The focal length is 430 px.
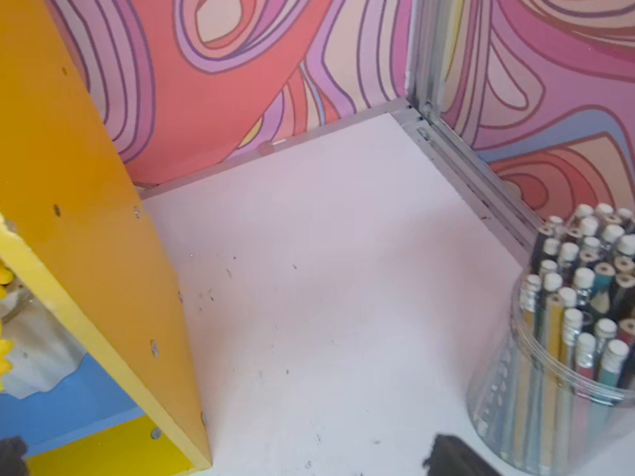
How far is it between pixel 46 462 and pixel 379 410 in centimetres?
30.2

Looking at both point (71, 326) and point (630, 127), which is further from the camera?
point (630, 127)

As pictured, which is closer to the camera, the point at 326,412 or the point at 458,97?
the point at 326,412

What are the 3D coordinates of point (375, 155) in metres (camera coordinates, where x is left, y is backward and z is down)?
(-0.070, -0.589, -0.102)

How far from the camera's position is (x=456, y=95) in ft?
2.04

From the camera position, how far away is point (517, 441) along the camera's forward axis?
1.113 ft

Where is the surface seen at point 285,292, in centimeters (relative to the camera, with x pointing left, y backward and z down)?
(3.9, -47.3, 5.4)

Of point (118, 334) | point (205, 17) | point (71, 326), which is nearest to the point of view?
point (71, 326)

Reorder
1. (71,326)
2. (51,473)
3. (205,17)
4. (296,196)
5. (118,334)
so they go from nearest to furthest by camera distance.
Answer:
(71,326), (118,334), (51,473), (205,17), (296,196)

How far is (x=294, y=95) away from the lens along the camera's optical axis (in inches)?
23.76

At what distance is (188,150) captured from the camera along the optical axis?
0.59m

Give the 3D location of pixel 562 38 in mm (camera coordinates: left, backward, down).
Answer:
(-209, -422, -165)

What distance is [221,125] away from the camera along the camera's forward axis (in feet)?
1.92

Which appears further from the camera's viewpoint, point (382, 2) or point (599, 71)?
point (382, 2)

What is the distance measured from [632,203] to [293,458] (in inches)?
13.85

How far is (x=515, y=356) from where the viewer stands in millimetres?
290

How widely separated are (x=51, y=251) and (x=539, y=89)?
1.541ft

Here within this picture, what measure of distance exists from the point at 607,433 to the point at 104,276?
30.5 centimetres

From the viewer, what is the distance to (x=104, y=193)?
273 mm

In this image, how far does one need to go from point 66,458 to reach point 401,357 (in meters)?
0.32

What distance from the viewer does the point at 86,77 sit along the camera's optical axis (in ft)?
1.54

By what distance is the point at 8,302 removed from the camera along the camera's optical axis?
21.0cm

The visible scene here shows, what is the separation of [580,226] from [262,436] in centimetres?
28.2
